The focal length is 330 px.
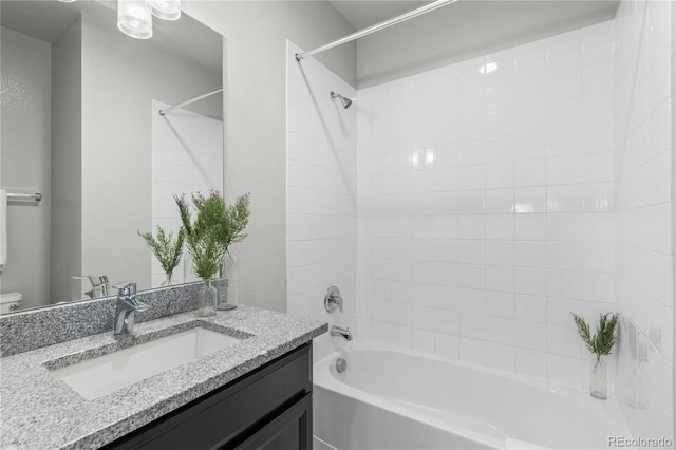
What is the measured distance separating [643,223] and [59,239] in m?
1.99

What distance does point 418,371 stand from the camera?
216cm

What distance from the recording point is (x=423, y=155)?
225 cm

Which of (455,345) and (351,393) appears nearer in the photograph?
(351,393)

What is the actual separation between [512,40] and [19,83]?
2.30 meters

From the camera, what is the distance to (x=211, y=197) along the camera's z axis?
134cm

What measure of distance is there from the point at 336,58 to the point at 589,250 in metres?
1.95

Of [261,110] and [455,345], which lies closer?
[261,110]

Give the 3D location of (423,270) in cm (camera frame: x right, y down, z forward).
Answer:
(58, 31, 226)

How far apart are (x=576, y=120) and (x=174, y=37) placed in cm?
201

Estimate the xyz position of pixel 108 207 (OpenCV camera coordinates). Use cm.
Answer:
(-77, -6, 110)

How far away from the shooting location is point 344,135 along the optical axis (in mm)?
2379

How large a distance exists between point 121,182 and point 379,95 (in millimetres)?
1861

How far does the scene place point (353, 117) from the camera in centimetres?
248

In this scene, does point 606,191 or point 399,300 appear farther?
point 399,300

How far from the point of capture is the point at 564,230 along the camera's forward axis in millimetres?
1827

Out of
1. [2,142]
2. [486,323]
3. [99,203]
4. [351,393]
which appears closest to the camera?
[2,142]

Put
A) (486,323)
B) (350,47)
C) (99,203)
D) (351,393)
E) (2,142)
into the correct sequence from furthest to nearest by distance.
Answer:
(350,47)
(486,323)
(351,393)
(99,203)
(2,142)

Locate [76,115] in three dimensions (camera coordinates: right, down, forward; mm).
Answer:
(-813, -340, 1024)

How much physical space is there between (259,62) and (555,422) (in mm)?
2404

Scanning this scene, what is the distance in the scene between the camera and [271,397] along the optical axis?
94 centimetres

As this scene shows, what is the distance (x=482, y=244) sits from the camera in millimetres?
2051

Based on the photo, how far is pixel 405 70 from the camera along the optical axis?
2.32 metres
